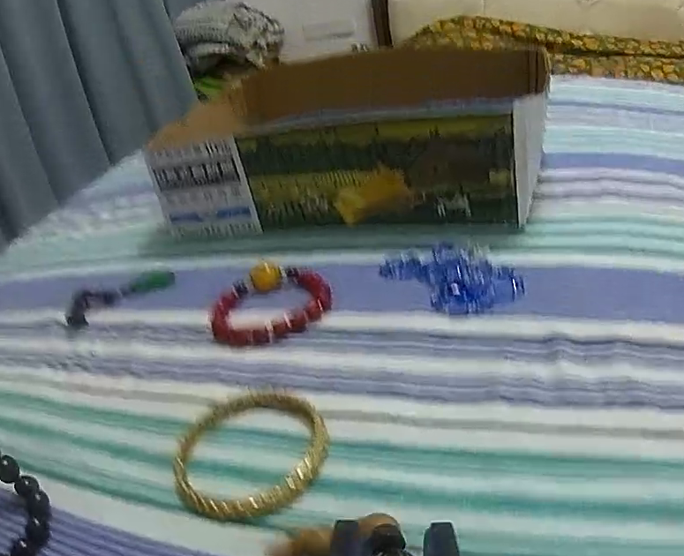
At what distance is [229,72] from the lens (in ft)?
7.85

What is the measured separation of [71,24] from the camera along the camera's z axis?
61.70 inches

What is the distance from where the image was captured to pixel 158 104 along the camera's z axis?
1.92m

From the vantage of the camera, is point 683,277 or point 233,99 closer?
point 683,277

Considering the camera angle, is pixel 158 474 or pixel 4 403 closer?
pixel 158 474

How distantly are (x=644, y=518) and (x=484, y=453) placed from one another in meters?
0.07

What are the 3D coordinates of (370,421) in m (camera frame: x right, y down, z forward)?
(0.011, 0.059, 0.219)

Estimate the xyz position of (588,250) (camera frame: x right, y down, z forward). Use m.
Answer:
(0.144, -0.021, 0.300)

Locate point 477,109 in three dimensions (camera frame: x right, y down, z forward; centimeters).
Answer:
(7.7, -10.1, 30.3)

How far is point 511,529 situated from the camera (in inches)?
6.31

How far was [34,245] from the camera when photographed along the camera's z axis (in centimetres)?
53.7

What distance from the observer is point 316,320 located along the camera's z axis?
29.1 cm

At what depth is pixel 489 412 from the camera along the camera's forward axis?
0.21m

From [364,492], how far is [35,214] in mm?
1652

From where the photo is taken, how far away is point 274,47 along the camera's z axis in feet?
8.28

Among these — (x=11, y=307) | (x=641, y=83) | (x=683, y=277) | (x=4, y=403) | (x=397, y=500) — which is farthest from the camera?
(x=641, y=83)

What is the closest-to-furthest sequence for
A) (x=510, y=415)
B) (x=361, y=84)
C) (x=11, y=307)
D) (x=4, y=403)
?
1. (x=510, y=415)
2. (x=4, y=403)
3. (x=11, y=307)
4. (x=361, y=84)

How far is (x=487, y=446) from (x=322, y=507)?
67 millimetres

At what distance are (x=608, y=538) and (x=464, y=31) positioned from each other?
2251 millimetres

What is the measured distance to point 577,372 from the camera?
0.712 feet

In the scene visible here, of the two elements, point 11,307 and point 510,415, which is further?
point 11,307

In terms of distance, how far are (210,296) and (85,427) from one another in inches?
4.66

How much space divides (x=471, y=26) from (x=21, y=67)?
5.513ft
